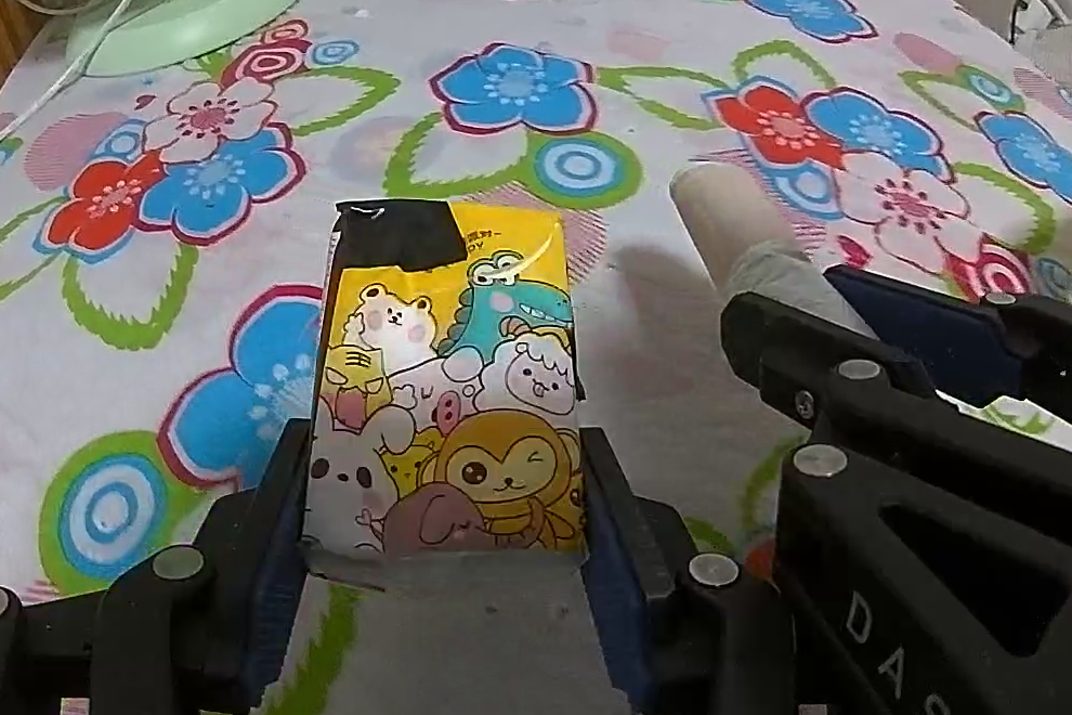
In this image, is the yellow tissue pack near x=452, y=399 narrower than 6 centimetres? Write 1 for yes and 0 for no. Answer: 1
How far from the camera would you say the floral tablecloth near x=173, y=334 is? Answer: 21.2 centimetres
